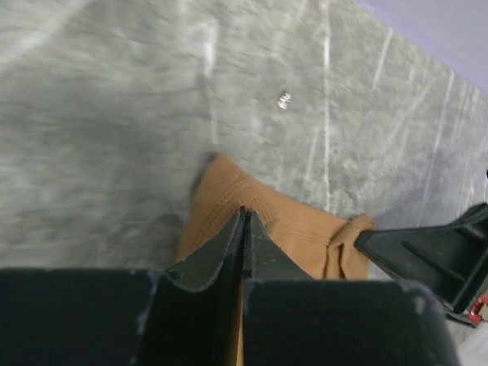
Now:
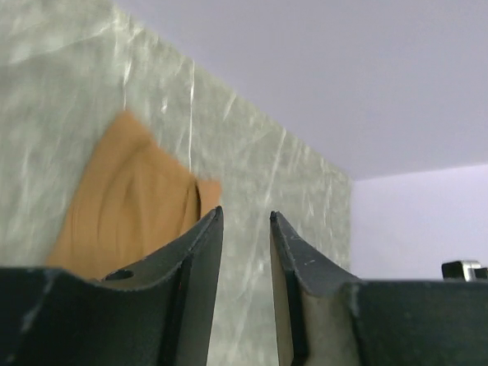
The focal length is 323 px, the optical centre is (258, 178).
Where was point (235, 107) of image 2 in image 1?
[390, 55]
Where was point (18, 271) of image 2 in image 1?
on the gripper
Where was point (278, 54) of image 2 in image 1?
out of view
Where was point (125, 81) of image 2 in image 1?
[210, 68]
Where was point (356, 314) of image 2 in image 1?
on the gripper
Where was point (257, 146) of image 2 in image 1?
[417, 115]
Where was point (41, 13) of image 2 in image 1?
out of view
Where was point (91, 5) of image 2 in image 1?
out of view
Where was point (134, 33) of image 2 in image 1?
out of view
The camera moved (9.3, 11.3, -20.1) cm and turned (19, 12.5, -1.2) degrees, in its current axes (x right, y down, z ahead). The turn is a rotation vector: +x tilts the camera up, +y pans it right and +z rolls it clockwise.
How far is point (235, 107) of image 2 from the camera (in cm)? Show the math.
Same point in image 1: (390, 55)
Lens distortion: small
Without the rotation = (390, 55) rotated by (-19, -12.5, 1.2) degrees = (309, 173)
Parallax in x = 309 − 235 = 74 px
Pixels from centre = 309 − 258 = 51 px
Depth = (focal length × move right − pixels from centre × move ahead) ÷ parallax = (323 × 9.3 − 51 × (-20.1)) ÷ 74 = (3003.9 − (-1025.1)) ÷ 74 = 4029 ÷ 74 = 54.4 cm
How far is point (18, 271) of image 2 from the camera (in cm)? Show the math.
Same point in image 1: it moves with the camera, so can't triangulate
Depth ≈ 3.4 cm
